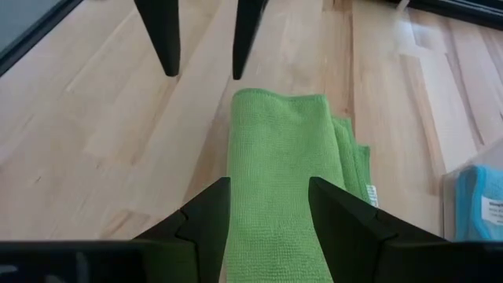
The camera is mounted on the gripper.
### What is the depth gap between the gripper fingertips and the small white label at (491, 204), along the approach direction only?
7.7 cm.

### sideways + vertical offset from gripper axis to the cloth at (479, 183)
18.5 cm to the right; 5.2 cm down.

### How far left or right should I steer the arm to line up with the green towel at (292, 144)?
2.5 cm to the right.

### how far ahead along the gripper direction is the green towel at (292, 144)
10.2 cm.

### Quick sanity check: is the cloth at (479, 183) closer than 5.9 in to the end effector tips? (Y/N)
N.

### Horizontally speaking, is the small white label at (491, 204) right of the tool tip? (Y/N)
Y.

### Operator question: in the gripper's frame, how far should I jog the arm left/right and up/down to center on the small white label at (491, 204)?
18.4 cm to the right; 6.2 cm down.

